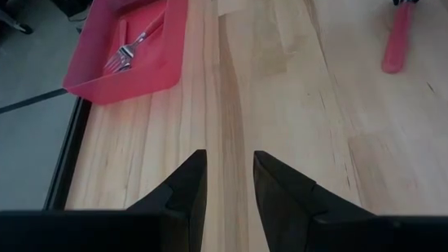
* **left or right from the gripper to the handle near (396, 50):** Right
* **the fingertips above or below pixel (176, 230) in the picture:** Above
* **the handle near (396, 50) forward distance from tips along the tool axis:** 20 cm
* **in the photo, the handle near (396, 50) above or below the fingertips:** Above
